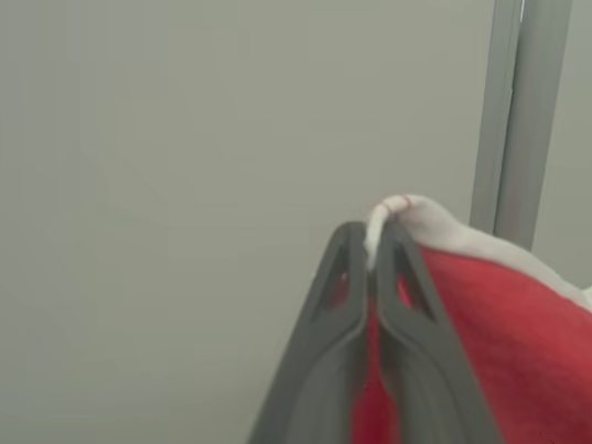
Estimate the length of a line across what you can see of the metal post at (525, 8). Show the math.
Actual span ≈ 6.3 cm
Edges: (494, 5), (570, 14)
Span in the image = sqrt((570 - 494)^2 + (14 - 5)^2) = 77 px
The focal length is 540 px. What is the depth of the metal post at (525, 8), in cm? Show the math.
Depth = focal length * actual span / span in the image = 540 * 6.3 / 77 = 44.2 cm
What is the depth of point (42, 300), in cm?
37.0
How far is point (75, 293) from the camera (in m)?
0.378
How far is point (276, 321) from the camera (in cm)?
44.7
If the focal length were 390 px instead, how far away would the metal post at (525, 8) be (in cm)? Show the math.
Depth = focal length * actual span / span in the image = 390 * 6.3 / 77 = 31.9 cm
